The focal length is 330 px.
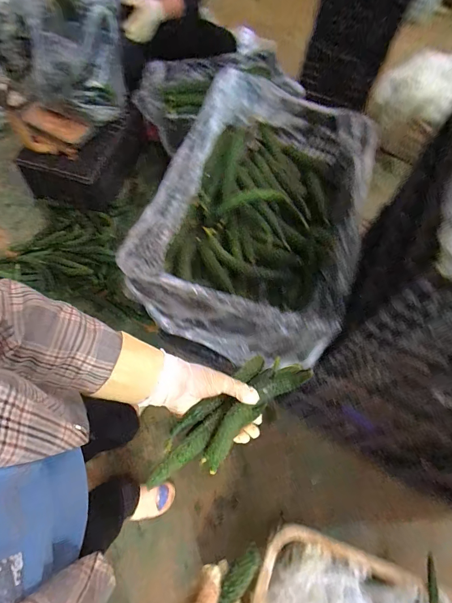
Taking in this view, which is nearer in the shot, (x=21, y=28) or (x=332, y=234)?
(x=332, y=234)

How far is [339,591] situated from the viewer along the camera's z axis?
2.494 ft

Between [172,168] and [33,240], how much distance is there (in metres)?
1.06

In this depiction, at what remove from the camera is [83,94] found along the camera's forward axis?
1354 mm

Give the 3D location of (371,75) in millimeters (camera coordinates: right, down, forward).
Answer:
(742, -1152, 1697)

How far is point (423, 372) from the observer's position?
550 millimetres

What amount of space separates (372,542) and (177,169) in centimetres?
129.3

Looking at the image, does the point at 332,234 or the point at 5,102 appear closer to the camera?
the point at 332,234

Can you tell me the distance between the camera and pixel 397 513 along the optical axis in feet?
3.63

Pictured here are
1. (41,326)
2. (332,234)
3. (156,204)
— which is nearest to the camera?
(41,326)

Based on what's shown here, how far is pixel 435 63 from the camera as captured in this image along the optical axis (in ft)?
4.77

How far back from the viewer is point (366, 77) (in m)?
1.71

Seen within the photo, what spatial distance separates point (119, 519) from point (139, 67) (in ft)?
5.81

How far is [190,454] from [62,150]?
1451 millimetres

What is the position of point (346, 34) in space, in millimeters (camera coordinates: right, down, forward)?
(547, -1211, 1514)

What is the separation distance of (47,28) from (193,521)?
6.081ft

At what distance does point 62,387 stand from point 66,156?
54.11 inches

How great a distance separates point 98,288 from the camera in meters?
1.41

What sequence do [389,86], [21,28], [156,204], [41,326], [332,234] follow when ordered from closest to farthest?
[41,326] → [156,204] → [332,234] → [389,86] → [21,28]

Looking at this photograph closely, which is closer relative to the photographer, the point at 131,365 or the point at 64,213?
the point at 131,365

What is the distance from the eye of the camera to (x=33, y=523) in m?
0.25

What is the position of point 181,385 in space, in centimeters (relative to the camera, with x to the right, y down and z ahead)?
(-5.7, 10.7, 42.5)

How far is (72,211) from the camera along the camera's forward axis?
1562 millimetres
